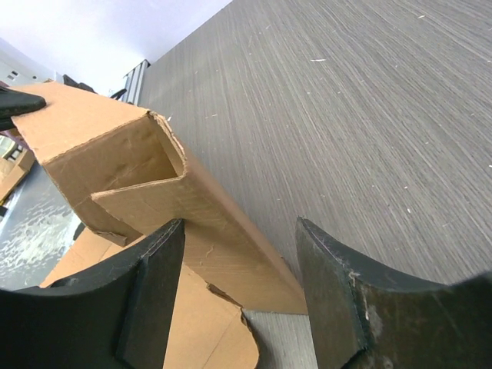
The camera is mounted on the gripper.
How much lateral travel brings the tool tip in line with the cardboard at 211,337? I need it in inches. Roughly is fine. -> left 1 inch
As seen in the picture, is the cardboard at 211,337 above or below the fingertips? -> below
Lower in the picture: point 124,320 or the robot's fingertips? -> point 124,320
